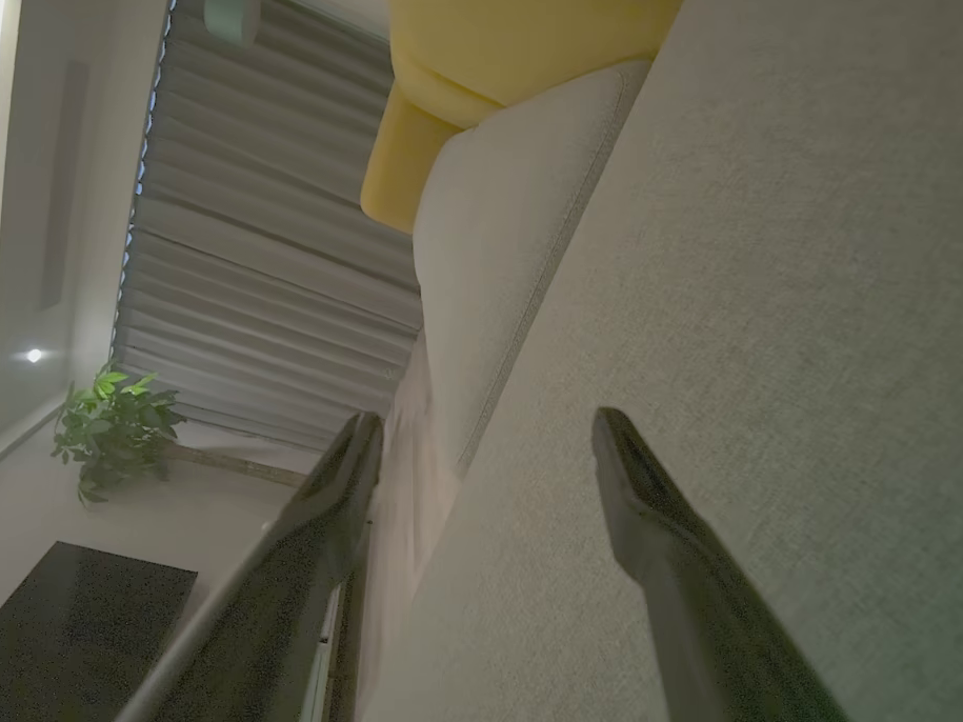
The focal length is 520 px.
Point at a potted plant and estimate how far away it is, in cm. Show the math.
Pixel: (111, 427)
Opposite edges: (91, 386), (147, 477)
Apparent size = sqrt((147 - 91)^2 + (477 - 386)^2) = 107 px
Actual size ≈ 63.4 cm
Depth = focal length * actual size / apparent size = 520 * 63.4 / 107 = 308.1 cm
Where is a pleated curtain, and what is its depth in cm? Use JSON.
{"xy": [247, 259], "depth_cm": 358.4}
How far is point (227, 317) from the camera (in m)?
3.720
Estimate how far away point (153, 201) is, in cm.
336.0
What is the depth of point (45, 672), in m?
2.061
